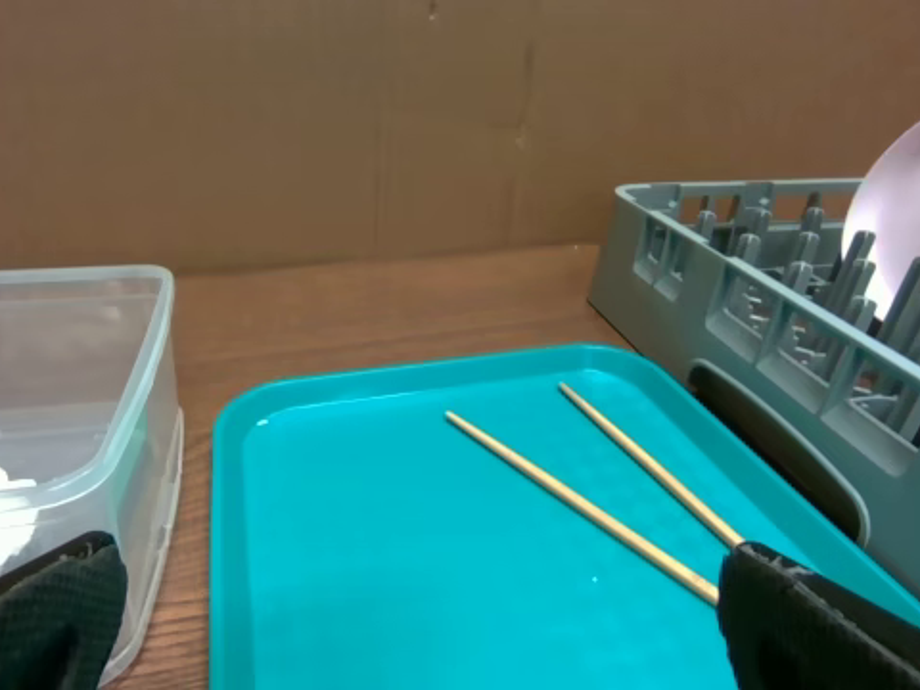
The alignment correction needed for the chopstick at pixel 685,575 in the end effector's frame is 126 millimetres to the right and 159 millimetres down.
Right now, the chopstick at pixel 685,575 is 252 millimetres from the gripper tips.
